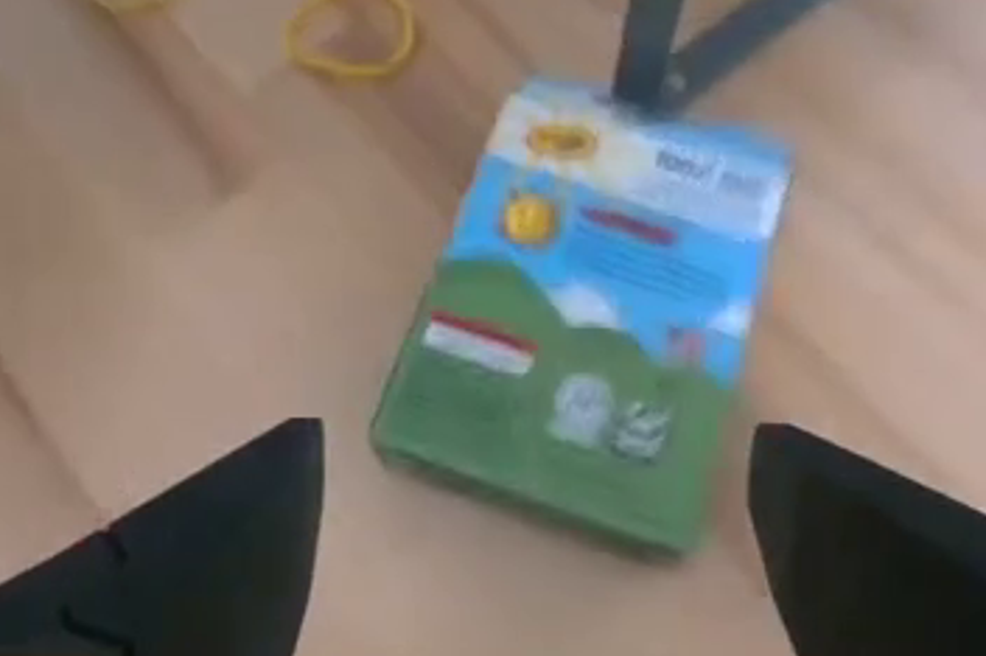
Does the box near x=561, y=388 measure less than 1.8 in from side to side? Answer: No.
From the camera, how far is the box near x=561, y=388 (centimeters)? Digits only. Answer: 20.1
